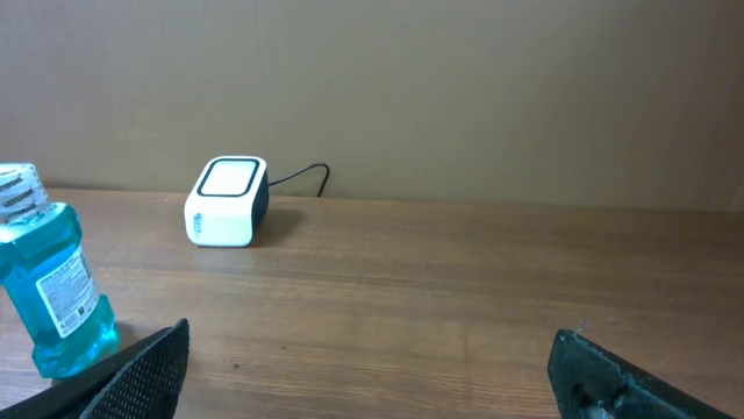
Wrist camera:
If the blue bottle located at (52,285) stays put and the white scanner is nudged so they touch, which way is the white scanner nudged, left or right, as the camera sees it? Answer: left
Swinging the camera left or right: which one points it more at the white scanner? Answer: left
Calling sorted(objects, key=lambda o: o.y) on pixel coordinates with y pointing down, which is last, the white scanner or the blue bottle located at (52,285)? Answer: the blue bottle
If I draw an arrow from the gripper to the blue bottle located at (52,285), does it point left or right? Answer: left
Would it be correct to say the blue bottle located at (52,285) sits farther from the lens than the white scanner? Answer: no
